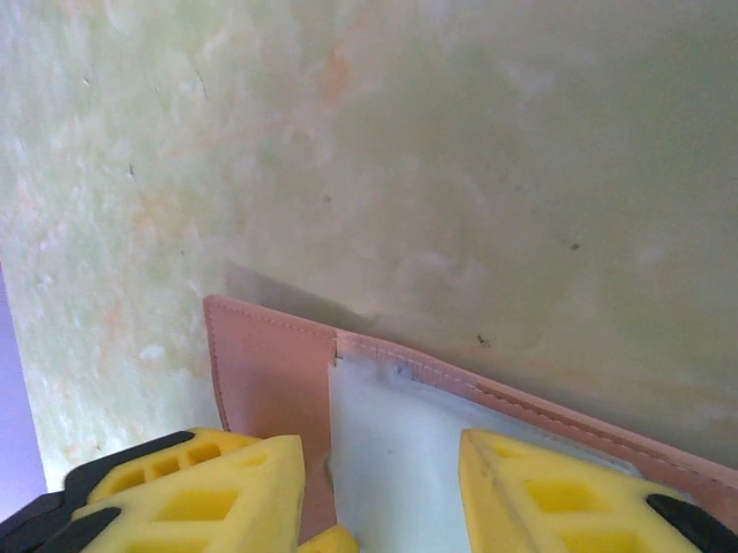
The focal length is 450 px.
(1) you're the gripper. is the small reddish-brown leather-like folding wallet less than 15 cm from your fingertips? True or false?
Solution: True
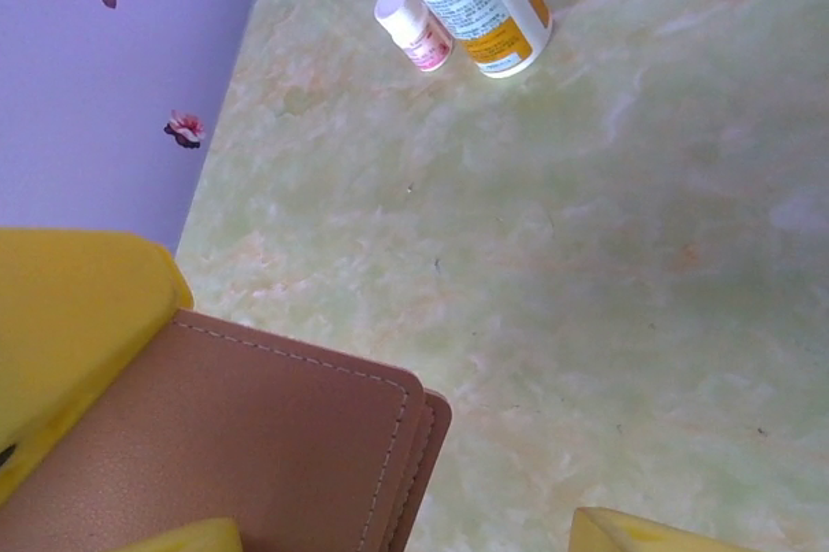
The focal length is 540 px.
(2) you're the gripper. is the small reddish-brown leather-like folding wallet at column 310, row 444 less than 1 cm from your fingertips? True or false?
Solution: False
